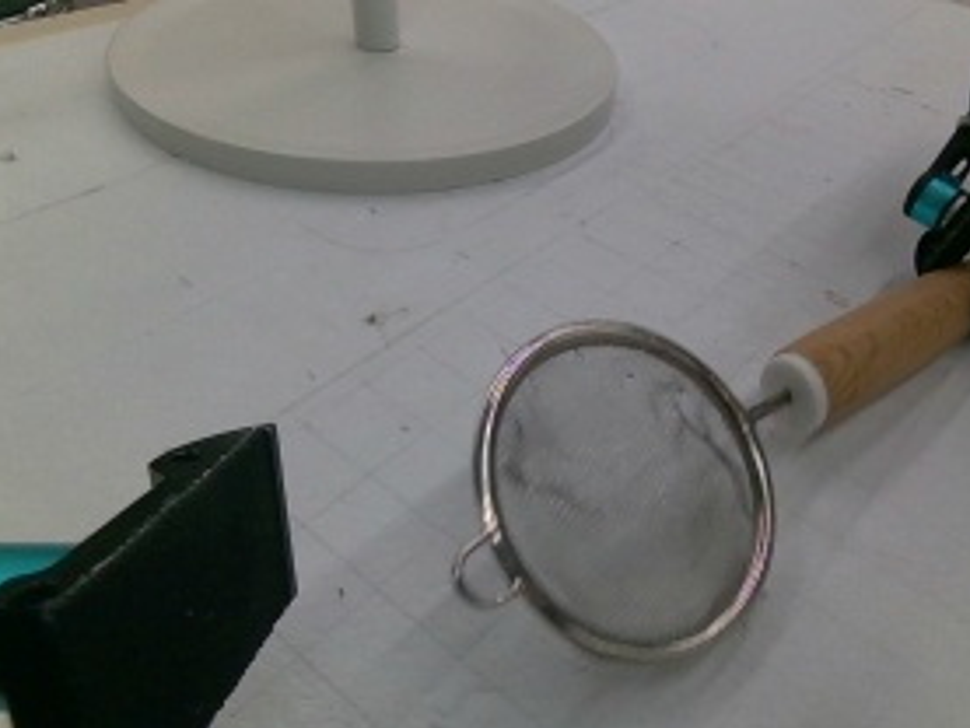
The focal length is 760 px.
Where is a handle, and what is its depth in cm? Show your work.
Pixel: (842, 365)
Opposite edges: (868, 301), (911, 373)
Span in pixels = √((911 − 868)² + (373 − 301)²) = 84 px
Actual span ≈ 2.3 cm
Distance from the camera = focal length × actual span ÷ span in pixels = 760 × 2.3 ÷ 84 = 20.8 cm
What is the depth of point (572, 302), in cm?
23.6
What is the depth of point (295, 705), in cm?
14.0
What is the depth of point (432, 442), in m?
0.189
